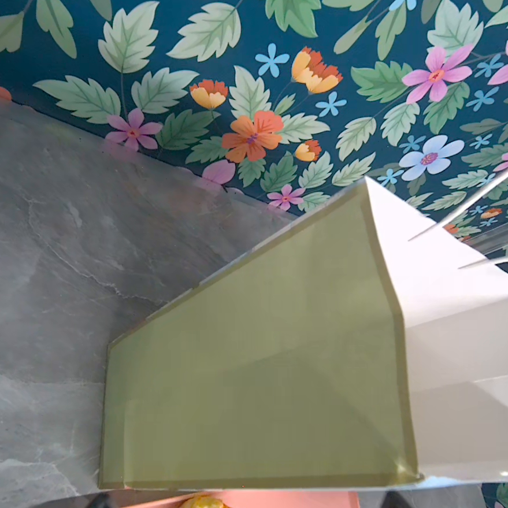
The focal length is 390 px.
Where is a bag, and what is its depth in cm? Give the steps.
Position in the image: (349, 363)
Endpoints: (357, 183), (424, 485)
Size in pixels = √((424 − 357)² + (485 − 183)²) = 309 px
True size ≈ 10.7 cm
Depth = focal length × true size ÷ size in pixels = 390 × 10.7 ÷ 309 = 13.5 cm
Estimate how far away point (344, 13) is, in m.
0.348
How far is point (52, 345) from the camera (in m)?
0.315
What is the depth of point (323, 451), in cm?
14.9
